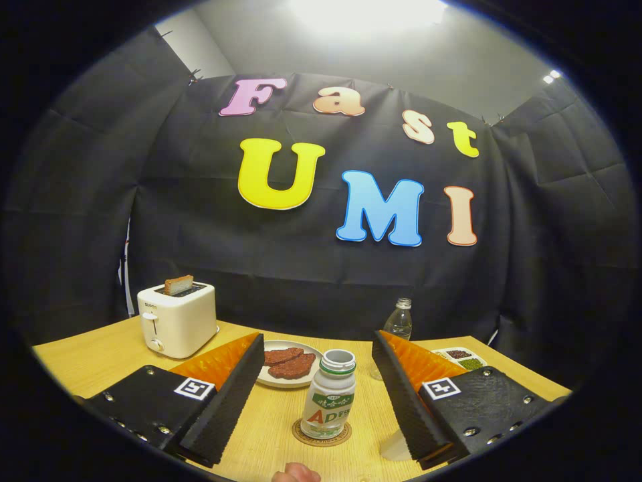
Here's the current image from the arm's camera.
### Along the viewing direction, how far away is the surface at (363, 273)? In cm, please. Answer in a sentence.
The camera is separated from the surface at (363, 273) by 68.5cm.

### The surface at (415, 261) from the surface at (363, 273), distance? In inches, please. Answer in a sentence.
Between the surface at (415, 261) and the surface at (363, 273), the distance is 7.7in.

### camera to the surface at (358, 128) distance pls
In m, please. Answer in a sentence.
The camera sees the surface at (358, 128) at a depth of 0.718m.

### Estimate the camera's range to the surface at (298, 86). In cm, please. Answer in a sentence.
The surface at (298, 86) sits 70.7cm from the camera.

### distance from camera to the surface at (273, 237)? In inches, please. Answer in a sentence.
The depth of the surface at (273, 237) is 26.2in.

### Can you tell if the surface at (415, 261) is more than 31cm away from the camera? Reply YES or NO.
YES.

